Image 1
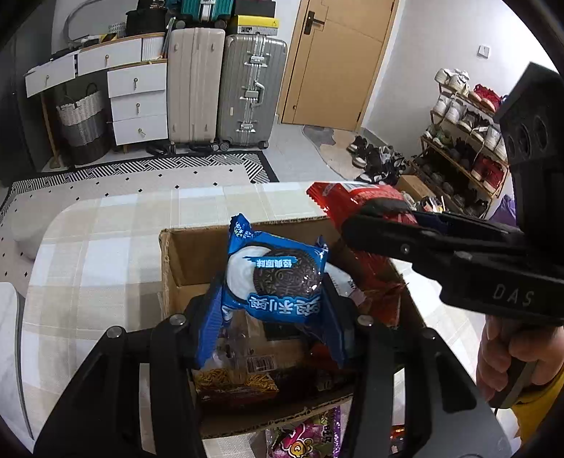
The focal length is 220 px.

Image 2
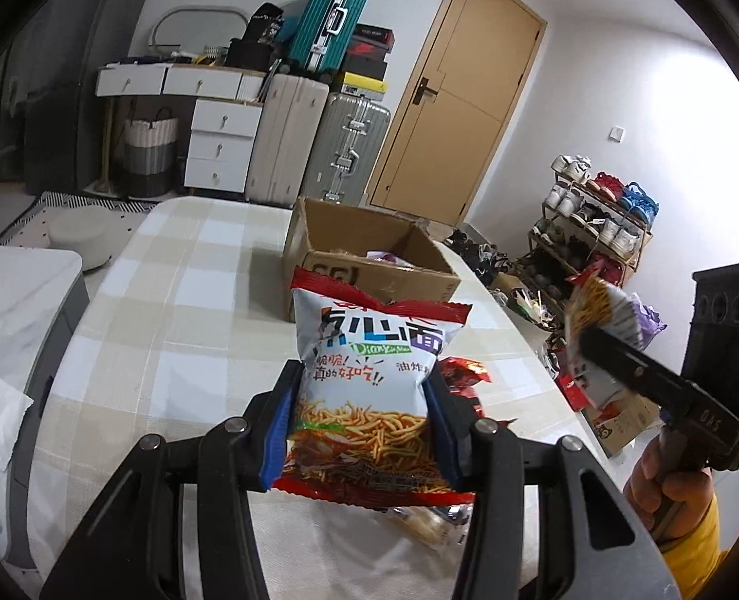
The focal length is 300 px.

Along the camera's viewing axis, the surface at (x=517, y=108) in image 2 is 226.2cm out.
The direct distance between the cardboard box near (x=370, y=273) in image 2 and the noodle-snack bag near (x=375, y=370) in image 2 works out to 25.0cm.
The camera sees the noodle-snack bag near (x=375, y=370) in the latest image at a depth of 10.8cm.
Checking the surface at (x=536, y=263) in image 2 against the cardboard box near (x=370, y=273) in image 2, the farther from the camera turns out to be the surface at (x=536, y=263) in image 2.
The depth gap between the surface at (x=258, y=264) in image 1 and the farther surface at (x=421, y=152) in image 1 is 148.9cm.
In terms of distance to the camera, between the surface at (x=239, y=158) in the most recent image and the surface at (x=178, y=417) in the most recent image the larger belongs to the surface at (x=239, y=158) in the most recent image.
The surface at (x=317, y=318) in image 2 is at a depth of 12.9cm.
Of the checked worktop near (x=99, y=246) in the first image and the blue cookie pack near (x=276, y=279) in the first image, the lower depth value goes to the blue cookie pack.
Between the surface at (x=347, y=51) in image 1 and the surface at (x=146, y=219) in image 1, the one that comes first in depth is the surface at (x=146, y=219) in image 1.
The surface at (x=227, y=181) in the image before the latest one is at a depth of 118.0cm.
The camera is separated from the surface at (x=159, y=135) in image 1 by 116.2cm.
